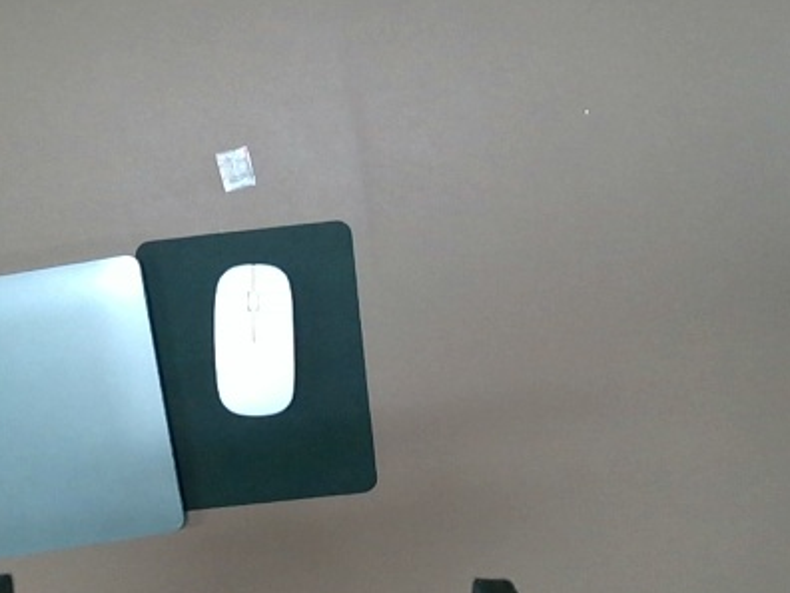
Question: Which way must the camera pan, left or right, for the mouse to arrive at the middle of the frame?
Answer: left

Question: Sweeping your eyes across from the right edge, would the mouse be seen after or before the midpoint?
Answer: after

